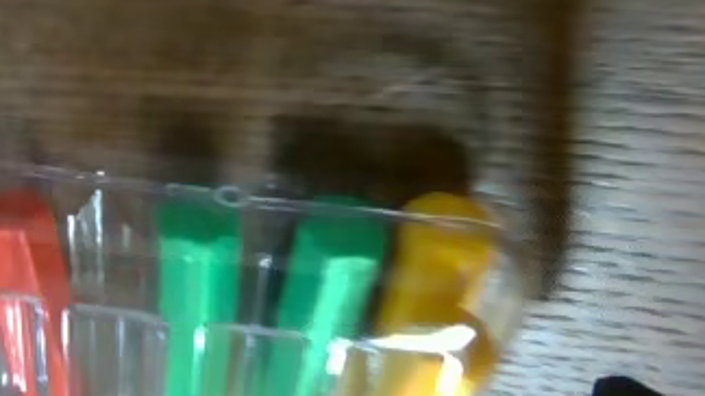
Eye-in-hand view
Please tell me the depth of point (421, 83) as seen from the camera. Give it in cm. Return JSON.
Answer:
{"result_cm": 9}
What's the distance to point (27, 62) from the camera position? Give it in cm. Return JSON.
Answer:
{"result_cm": 9}
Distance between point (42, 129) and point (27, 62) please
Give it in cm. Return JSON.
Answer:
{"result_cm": 1}
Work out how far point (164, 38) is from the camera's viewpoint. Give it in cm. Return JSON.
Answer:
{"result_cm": 9}
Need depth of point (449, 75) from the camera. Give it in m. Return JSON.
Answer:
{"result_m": 0.09}
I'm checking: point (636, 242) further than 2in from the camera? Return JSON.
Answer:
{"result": true}
